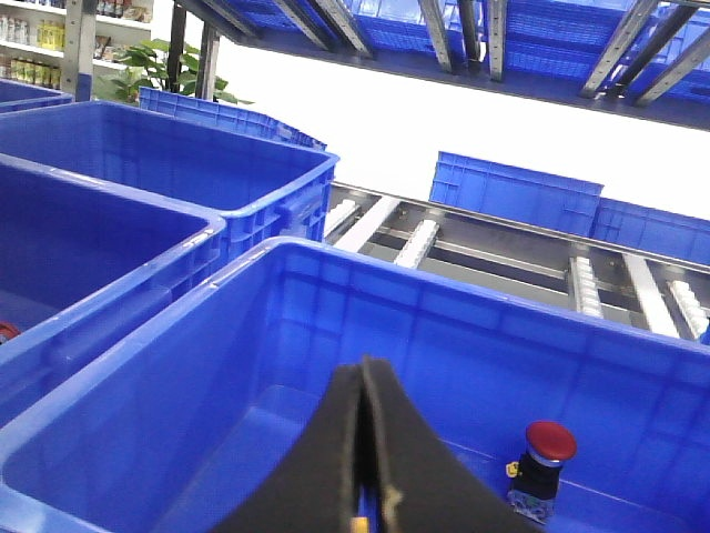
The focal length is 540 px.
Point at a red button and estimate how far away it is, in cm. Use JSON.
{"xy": [550, 439], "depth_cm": 40.8}
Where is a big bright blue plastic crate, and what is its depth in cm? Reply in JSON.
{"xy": [166, 432], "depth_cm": 36.3}
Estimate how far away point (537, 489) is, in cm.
41.5
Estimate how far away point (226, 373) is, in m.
0.431
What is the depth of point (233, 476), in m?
0.422
